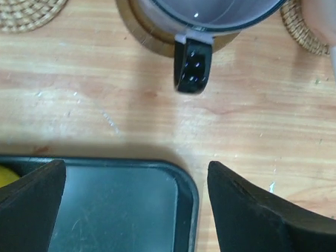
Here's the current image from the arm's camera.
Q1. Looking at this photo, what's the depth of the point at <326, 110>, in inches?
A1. 10.3 in

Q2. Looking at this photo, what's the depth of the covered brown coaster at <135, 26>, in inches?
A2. 8.7 in

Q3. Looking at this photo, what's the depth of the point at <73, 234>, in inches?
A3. 10.4 in

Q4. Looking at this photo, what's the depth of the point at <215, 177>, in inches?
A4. 5.4 in

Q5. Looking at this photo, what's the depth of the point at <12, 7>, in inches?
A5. 8.3 in

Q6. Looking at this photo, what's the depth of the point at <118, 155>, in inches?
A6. 9.9 in

